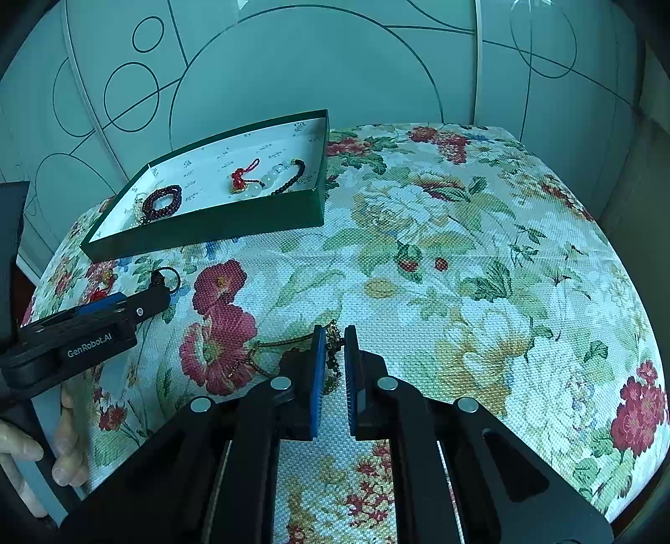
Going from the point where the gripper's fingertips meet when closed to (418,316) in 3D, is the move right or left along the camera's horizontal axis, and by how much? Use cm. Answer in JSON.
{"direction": "right", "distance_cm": 4.7}

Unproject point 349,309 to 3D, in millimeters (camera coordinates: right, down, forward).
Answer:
(8, 24, 152)

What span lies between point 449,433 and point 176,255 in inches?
9.76

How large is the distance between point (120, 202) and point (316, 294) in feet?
1.21

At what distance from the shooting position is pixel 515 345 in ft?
0.39

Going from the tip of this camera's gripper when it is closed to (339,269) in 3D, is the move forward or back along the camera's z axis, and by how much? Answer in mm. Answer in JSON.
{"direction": "forward", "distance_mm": 43}

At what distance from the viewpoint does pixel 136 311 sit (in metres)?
0.12

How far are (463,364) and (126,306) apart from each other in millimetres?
196

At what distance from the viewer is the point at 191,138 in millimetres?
375

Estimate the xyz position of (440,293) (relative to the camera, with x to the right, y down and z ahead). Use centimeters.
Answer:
(6.5, 1.4, 15.0)

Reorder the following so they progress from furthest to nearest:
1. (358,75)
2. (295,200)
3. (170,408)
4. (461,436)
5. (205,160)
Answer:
(205,160) → (358,75) → (295,200) → (170,408) → (461,436)

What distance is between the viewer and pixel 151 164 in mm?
345

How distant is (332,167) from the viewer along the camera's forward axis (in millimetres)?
263

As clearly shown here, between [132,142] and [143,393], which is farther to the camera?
[132,142]

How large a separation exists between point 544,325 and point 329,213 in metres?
0.18

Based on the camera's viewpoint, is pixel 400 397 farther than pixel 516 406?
No

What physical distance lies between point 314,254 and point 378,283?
2.06 inches

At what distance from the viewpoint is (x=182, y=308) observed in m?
0.17

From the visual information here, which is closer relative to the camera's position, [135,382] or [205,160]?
[135,382]

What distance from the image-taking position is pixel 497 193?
0.671ft

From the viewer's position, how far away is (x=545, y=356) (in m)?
0.11

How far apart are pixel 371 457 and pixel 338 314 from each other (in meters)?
0.08

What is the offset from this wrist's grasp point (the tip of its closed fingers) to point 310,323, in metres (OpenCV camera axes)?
(-0.016, -0.005, 0.020)

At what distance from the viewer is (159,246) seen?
0.710 feet

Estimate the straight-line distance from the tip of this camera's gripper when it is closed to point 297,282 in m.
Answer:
0.06

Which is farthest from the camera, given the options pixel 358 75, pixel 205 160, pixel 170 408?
pixel 205 160

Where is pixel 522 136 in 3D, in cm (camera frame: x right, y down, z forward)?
(39.7, -28.3, 38.5)
